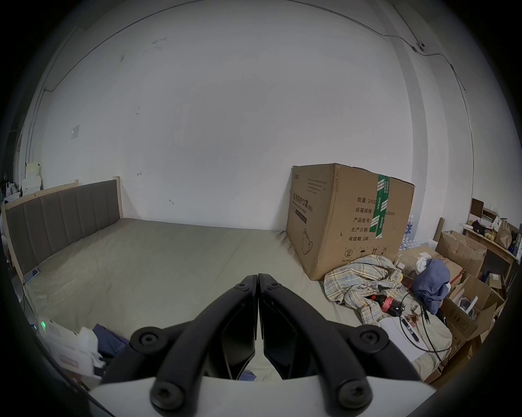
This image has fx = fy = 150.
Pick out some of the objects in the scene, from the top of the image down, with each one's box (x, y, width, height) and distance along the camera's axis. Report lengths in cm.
large cardboard box: [287, 164, 127, 116]; 53.9 cm
plaid shirt: [324, 255, 78, 69]; 48.9 cm

